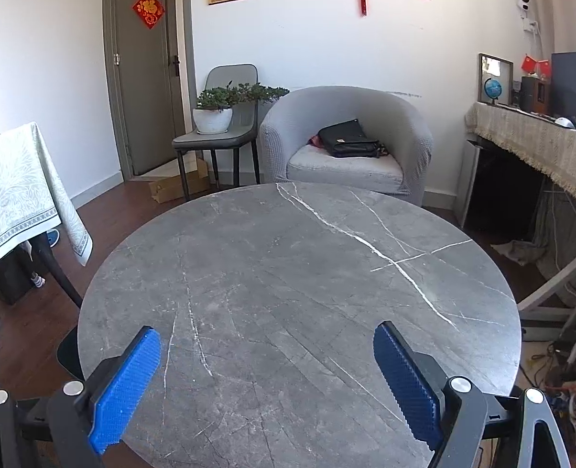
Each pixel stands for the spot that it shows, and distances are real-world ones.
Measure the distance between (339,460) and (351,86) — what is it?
1.691 metres

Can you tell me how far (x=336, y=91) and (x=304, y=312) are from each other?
4.963ft

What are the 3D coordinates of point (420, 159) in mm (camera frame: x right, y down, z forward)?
(512, -285, 1024)

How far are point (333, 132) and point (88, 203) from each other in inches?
73.74

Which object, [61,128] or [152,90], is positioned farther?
[152,90]

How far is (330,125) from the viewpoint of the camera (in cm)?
151.2

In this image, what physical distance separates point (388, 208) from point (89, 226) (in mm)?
1782

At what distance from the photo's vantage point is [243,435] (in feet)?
0.493

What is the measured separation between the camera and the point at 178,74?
2.549 metres

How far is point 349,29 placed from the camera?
1342mm

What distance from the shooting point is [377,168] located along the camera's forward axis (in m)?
1.151

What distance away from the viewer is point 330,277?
0.961 feet

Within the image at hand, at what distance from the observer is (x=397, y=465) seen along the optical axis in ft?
0.415

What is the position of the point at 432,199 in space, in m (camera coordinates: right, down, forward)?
(0.907, -0.222, 1.676)

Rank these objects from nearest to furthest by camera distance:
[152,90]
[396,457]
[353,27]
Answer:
1. [396,457]
2. [353,27]
3. [152,90]

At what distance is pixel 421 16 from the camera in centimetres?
118.0

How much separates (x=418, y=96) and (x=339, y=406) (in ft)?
5.597

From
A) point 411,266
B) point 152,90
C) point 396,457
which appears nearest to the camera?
point 396,457

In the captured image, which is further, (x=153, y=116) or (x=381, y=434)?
(x=153, y=116)

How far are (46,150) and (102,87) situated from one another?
72.22 inches

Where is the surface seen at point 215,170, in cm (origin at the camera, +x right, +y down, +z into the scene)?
(-48.1, -42.7, 190.3)

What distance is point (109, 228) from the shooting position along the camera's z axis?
4.956 ft
